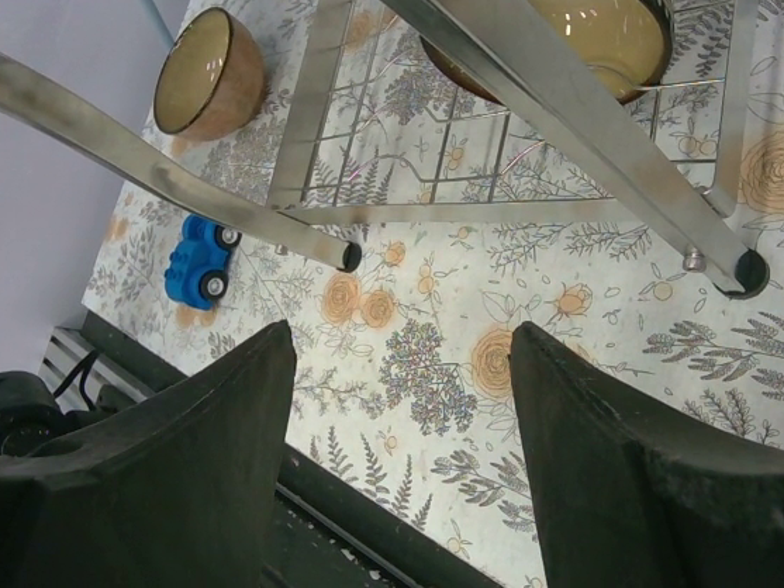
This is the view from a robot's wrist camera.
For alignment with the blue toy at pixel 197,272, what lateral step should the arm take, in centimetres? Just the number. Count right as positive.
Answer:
-18.2
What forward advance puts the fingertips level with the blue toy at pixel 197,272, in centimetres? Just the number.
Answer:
25.2
